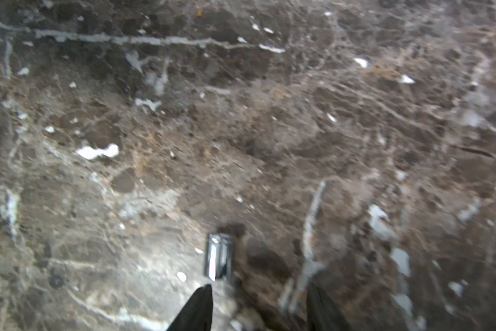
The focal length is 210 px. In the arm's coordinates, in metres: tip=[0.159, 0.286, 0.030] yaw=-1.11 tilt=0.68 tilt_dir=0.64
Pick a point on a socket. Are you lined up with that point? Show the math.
Socket: pixel (219, 256)
Going straight down, the gripper lands at: (263, 281)
Offset right in the picture ≈ -0.021 m
Offset up in the picture ≈ 0.014 m
Picture right, in the arm's axes = (cos(yaw), sin(yaw)) = (cos(-1.11), sin(-1.11)) = (0.445, -0.896)
Picture up, in the arm's axes = (-sin(yaw), cos(yaw)) = (0.896, 0.445)
Move = offset right * picture right + offset up * picture up = -0.021 * (0.445, -0.896) + 0.014 * (0.896, 0.445) = (0.003, 0.025) m
New position = tip + move = (0.159, 0.286) + (0.003, 0.025) = (0.162, 0.311) m
Length of the move = sqrt(0.003^2 + 0.025^2) = 0.025 m
Lined up (within 0.02 m)? 0.025 >= 0.02, so no
